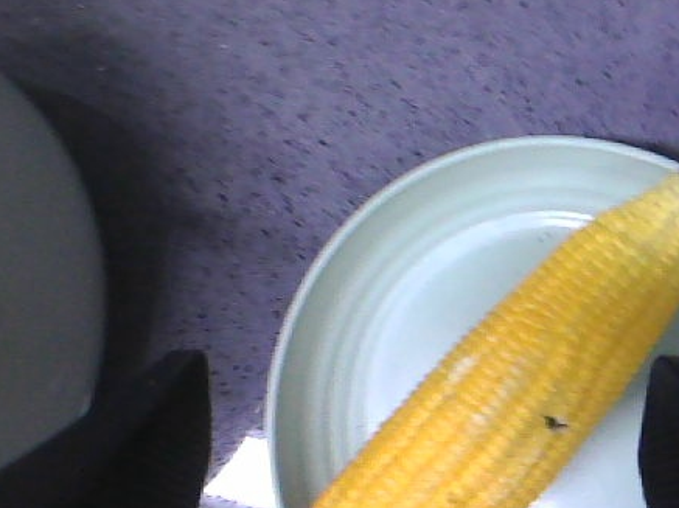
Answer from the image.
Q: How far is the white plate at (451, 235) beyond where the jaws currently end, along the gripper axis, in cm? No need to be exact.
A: ~15cm
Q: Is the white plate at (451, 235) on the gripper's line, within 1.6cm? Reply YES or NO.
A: NO
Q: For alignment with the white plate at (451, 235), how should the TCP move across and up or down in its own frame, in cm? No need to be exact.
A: right by 1cm, down by 3cm
